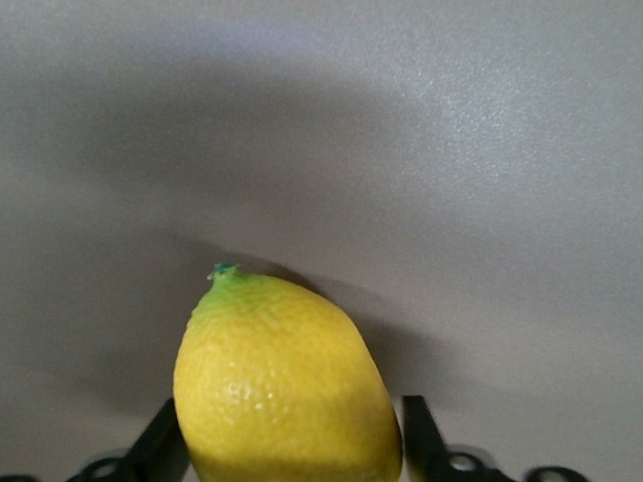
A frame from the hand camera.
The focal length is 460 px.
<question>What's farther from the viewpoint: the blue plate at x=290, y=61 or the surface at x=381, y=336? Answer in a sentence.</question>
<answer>I don't see any blue plate in this image.</answer>
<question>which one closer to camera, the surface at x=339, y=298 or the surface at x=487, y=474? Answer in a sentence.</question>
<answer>I'd say the surface at x=487, y=474.</answer>
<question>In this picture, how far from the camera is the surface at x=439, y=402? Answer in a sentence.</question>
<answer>That's 6.8 inches.</answer>
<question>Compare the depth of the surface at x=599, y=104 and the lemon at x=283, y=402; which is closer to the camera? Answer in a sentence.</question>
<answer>It's the lemon at x=283, y=402.</answer>
